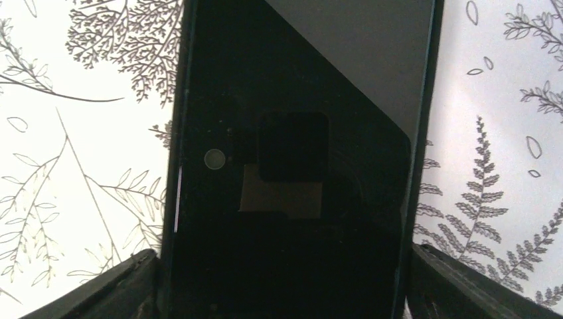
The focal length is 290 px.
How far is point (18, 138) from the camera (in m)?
0.09
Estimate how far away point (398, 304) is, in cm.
9.8
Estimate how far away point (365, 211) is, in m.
0.10
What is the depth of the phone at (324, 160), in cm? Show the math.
Physical size ≈ 8.5 cm
Opposite edges: (171, 148), (421, 169)
Size in pixels = √((421 - 171)² + (169 - 148)²) = 251 px
Distance = focal length × physical size / size in pixels = 290 × 8.5 / 251 = 9.8 cm
